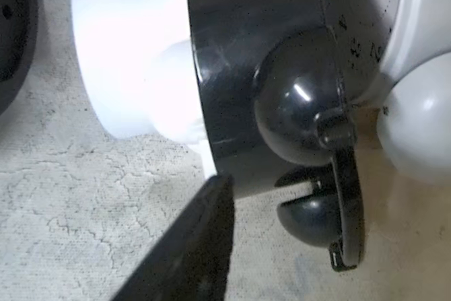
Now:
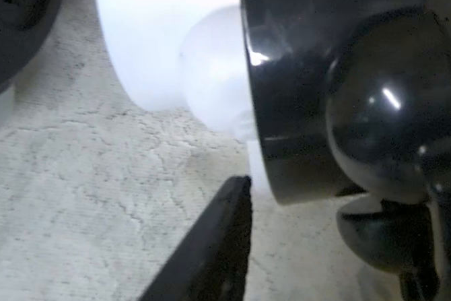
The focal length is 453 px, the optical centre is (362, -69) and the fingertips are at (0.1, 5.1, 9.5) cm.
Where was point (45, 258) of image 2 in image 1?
[22, 285]
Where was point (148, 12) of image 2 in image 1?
[120, 49]
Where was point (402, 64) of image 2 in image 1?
[305, 64]
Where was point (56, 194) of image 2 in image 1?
[31, 227]
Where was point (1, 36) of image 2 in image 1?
out of view
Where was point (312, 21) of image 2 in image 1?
[243, 42]
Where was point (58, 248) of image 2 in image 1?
[35, 274]
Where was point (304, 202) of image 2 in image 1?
[250, 198]
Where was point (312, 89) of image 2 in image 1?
[244, 92]
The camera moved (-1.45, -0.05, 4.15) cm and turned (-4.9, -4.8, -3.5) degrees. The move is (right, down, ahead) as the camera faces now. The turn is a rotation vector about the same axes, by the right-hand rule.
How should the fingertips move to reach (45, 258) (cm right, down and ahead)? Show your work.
In image 1: (22, 285)
Lens distortion: small
With the camera's turn undone = (22, 285) rotated by (4.9, 4.8, 3.5) degrees = (77, 192)
Shift in y = 192 - 258 = -66 px
Pixels from centre = 192 - (-69) = 261 px
Depth = (focal length * move down - pixels from centre * move ahead) / shift = (453 * (-0.05) - 261 * 4.15) / (-66) = (-22.65 - 1083.15) / (-66) = -1105.8 / (-66) = 16.8 cm
Right of the camera: about -11.8 cm
Down from the camera: about 11.4 cm
From the fingertips = (right, down, depth) - fingertips = (-11.8, 11.4, 16.8) - (0.1, 5.1, 9.5) = (-11.9, 6.3, 7.3) cm
Between the fingers? no
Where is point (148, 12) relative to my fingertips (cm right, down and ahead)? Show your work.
In image 1: (120, 49)
Lens distortion: small, but non-square pixels can throw off triangulation
Estimated depth: about 11.6 cm
Right of the camera: about -5.5 cm
Down from the camera: about 1.9 cm
From the fingertips = (right, down, depth) - fingertips = (-5.5, 1.9, 11.6) - (0.1, 5.1, 9.5) = (-5.6, -3.2, 2.1) cm
Between the fingers? no
